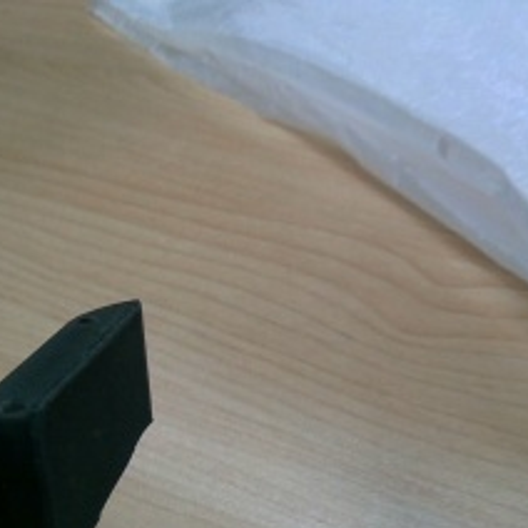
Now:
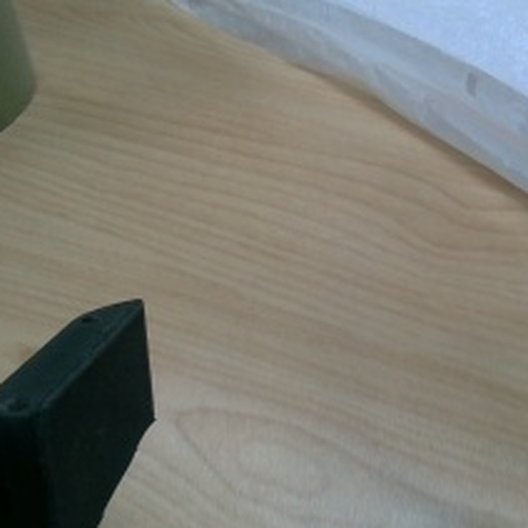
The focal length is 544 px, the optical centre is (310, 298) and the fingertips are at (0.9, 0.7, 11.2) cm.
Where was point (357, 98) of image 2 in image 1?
[330, 157]
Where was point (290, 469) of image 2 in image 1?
out of view
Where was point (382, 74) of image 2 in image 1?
[354, 134]
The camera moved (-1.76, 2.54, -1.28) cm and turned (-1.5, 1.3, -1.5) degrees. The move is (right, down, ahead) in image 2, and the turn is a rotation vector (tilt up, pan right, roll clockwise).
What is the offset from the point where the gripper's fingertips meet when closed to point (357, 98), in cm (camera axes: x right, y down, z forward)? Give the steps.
Same point in image 1: (330, 157)
Lens distortion: small
Corrected for the turn = (330, 157) rotated by (1.5, -1.3, 1.5) degrees = (322, 142)
Disparity in y = 142 - 98 = 44 px
Pixels from centre = 142 - 298 = -156 px
Depth = (focal length × move down - pixels from centre × move ahead) / disparity = (544 × 2.54 - (-156) × (-1.28)) / 44 = (1381.76 - 199.68) / 44 = 1182.08 / 44 = 26.9 cm
Right of the camera = (x - centre x) × depth / focal length = (357 - 310) × 26.9 / 544 = 2.3 cm
Down from the camera = (y - centre y) × depth / focal length = (98 - 298) × 26.9 / 544 = -9.9 cm
Offset = (right, down, depth) - fingertips = (2.3, -9.9, 26.9) - (0.9, 0.7, 11.2) = (1.4, -10.6, 15.7) cm
If I closed now, would that point be between the fingertips? no
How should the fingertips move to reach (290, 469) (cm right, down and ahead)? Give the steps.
Same point in image 1: out of view, so can't triangulate
Depth by eye ≈ 13.6 cm
Right of the camera = (x - centre x) × depth / focal length = (290 - 310) × 13.6 / 544 = -0.5 cm
Down from the camera = (y - centre y) × depth / focal length = (469 - 298) × 13.6 / 544 = 4.3 cm
Offset = (right, down, depth) - fingertips = (-0.5, 4.3, 13.6) - (0.9, 0.7, 11.2) = (-1.4, 3.6, 2.4) cm
If I closed now, would that point be between the fingertips? no
